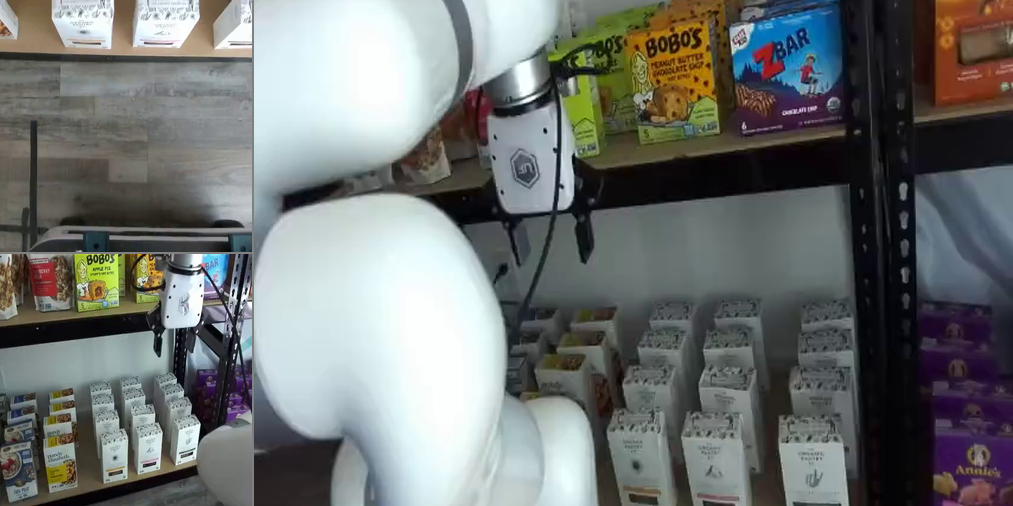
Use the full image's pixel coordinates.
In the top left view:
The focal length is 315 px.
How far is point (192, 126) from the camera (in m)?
0.86
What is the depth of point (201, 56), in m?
0.82
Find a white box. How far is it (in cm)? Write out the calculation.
Pixel: (82, 24)
Opposite edges: (54, 24), (112, 24)
Size in the image = 112 - 54 = 58 px
Actual size ~ 12.2 cm
Distance from the camera = focal length * actual size / size in the image = 315 * 12.2 / 58 = 66.3 cm
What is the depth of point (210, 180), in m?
0.85
